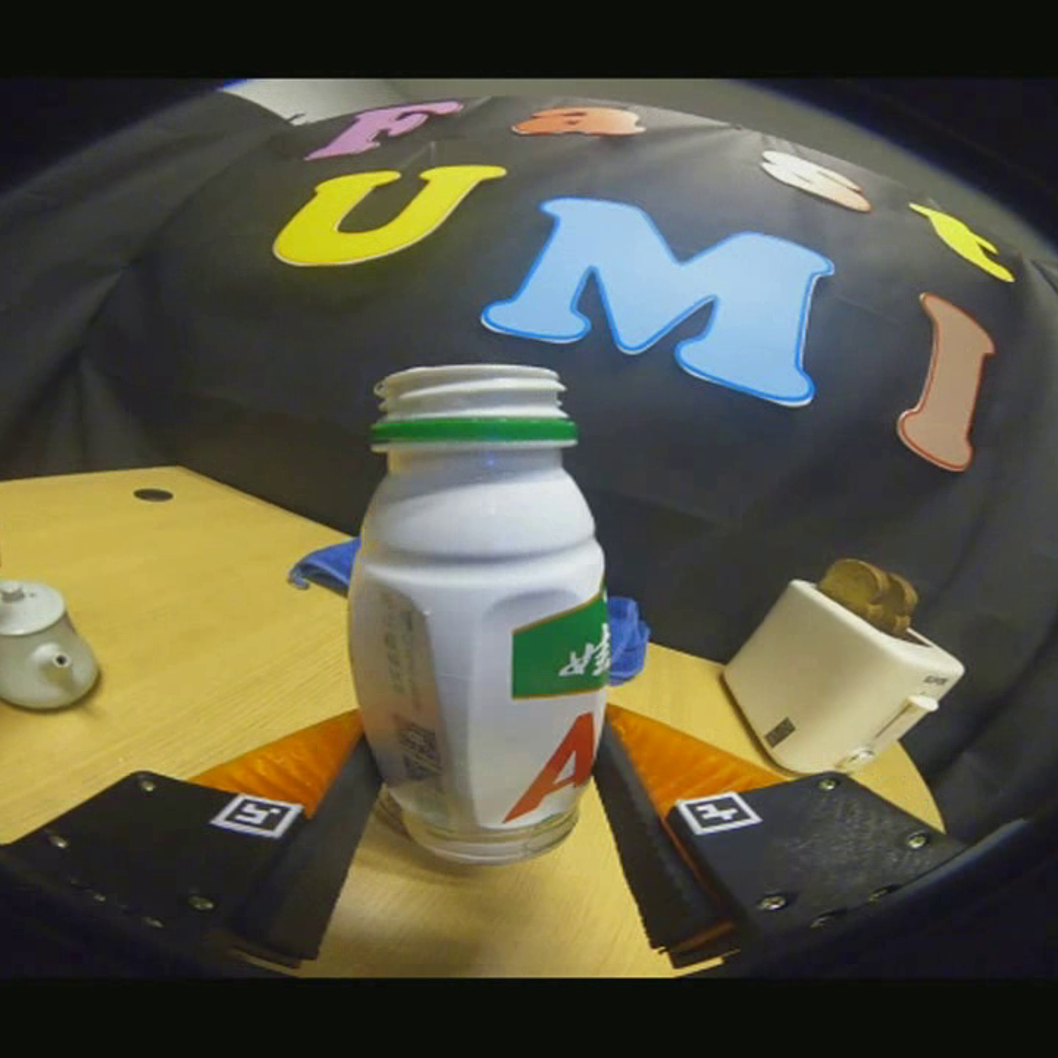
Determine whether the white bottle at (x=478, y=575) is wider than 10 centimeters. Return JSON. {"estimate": false}
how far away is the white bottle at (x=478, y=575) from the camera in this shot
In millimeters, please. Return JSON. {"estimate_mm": 83}
